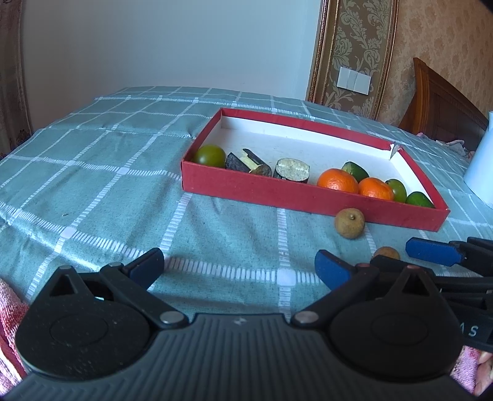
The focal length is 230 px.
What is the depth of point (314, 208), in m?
0.209
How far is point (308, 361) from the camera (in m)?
0.042
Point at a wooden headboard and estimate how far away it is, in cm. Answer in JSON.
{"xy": [428, 113], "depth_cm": 84.4}
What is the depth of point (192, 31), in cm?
67.0
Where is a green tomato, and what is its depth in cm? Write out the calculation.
Position in the image: (209, 155)
Endpoints: (196, 152), (225, 158)
Size in pixels = sqrt((225 - 196)^2 + (158 - 152)^2) = 30 px
Real size: about 3.0 cm
Distance from the camera = focal length * real size / size in pixels = 230 * 3.0 / 30 = 23.0 cm
